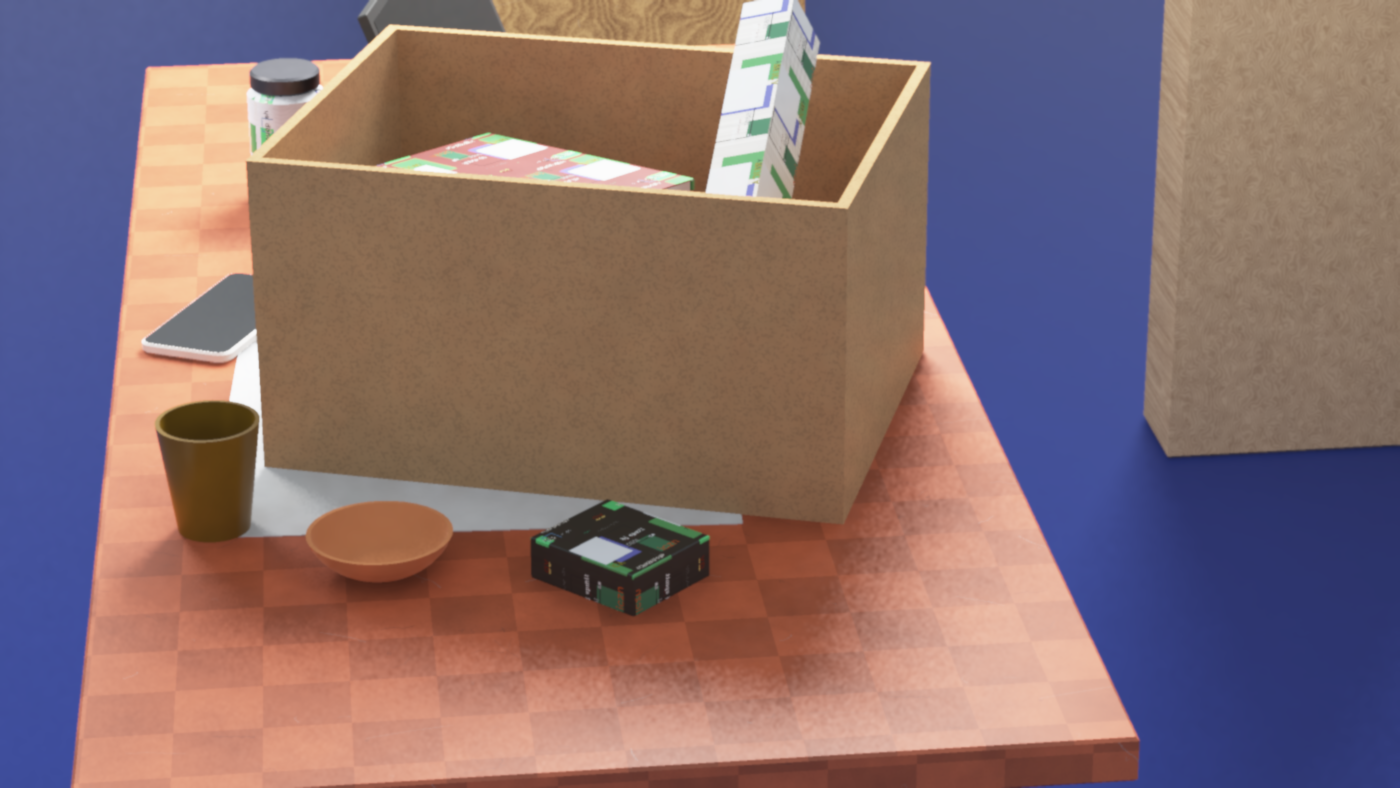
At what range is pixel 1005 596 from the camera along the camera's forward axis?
2155mm

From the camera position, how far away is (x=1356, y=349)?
411.0 cm

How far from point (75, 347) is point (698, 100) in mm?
2163

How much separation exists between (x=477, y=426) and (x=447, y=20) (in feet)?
1.997

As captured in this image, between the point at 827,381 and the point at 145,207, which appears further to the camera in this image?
the point at 145,207

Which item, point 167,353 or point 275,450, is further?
point 167,353

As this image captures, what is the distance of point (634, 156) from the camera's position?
250.1cm

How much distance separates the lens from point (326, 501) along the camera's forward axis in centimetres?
228.5

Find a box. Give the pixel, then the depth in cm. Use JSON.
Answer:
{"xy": [765, 102], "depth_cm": 229.8}

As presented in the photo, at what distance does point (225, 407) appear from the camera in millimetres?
2248

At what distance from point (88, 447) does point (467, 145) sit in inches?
73.26

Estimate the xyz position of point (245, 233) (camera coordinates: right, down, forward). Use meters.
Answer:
(-0.362, -0.128, 2.743)

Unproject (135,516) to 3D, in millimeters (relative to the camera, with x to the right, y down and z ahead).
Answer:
(-371, 81, 2267)

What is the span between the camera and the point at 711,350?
2.222 meters

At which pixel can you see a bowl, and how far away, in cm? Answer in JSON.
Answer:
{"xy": [379, 539], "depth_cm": 222.0}

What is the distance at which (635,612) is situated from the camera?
2131mm

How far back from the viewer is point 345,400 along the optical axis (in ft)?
7.546

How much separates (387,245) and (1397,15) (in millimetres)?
2001

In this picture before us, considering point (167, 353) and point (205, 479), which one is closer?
point (205, 479)
